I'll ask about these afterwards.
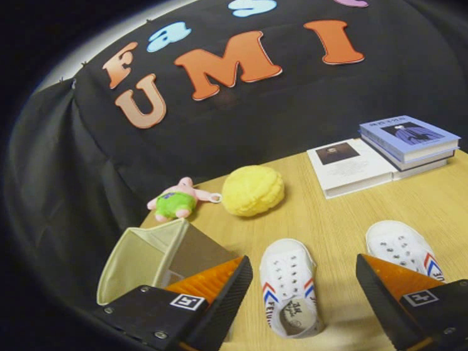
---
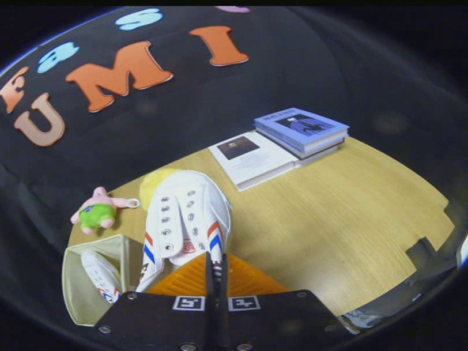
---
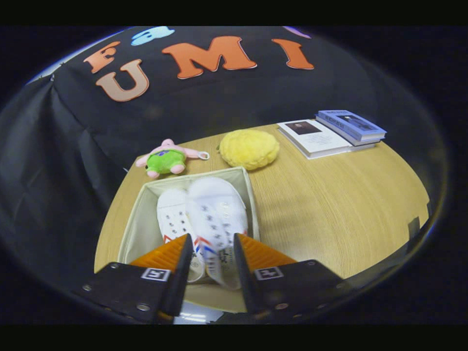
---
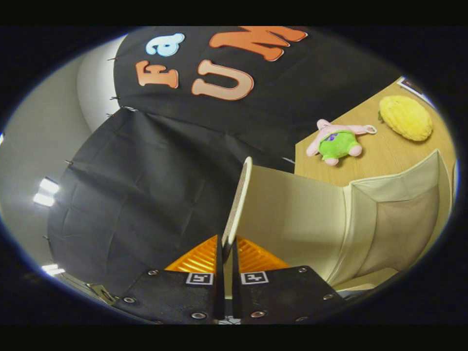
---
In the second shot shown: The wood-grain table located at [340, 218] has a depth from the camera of 318 millimetres.
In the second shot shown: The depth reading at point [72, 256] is 233 millimetres.
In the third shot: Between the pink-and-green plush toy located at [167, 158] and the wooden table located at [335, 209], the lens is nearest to the wooden table.
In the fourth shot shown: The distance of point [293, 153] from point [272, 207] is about 912 millimetres.
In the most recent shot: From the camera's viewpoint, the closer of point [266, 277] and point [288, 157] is point [266, 277].
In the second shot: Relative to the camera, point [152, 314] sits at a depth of 51 millimetres.
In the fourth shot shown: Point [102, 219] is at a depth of 553 millimetres.
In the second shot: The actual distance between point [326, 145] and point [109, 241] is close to 529 millimetres.
